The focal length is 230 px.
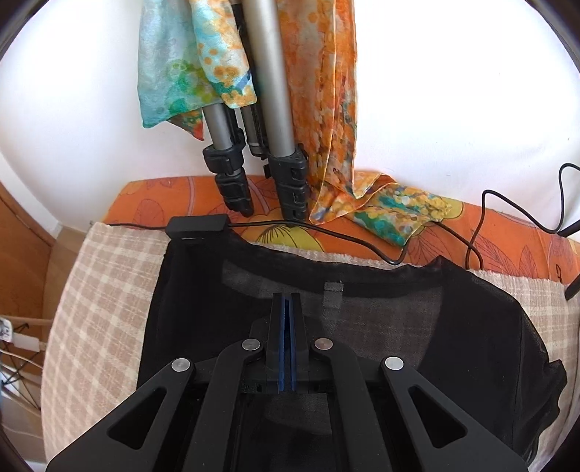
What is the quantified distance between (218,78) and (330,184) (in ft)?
0.415

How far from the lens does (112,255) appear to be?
0.680 feet

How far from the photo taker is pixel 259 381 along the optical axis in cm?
6.3

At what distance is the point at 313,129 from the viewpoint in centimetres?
12.9

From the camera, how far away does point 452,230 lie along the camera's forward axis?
16.2 cm

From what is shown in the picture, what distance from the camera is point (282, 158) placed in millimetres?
132

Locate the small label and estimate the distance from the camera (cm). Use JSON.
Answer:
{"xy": [333, 286], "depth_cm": 15.2}

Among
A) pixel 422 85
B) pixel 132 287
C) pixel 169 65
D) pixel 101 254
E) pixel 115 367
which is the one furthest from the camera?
pixel 101 254

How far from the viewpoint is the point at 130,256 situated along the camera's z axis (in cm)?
20.1

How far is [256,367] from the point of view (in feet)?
0.224

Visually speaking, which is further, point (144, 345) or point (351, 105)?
point (144, 345)

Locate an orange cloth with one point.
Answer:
(511, 236)

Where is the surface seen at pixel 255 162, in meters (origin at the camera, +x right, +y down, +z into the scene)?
(-0.036, -0.076, 0.225)

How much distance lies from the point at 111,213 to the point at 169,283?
8.27 inches

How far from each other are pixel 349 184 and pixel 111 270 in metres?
0.261

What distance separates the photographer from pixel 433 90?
0.359ft

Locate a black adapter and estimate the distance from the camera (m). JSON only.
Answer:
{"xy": [197, 224], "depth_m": 0.198}

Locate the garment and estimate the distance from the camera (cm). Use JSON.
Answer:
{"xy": [400, 327], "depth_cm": 13.0}

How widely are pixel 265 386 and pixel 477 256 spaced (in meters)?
0.190

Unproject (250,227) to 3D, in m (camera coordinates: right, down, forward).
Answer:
(-0.035, -0.008, 0.197)

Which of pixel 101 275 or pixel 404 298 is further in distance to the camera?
pixel 101 275
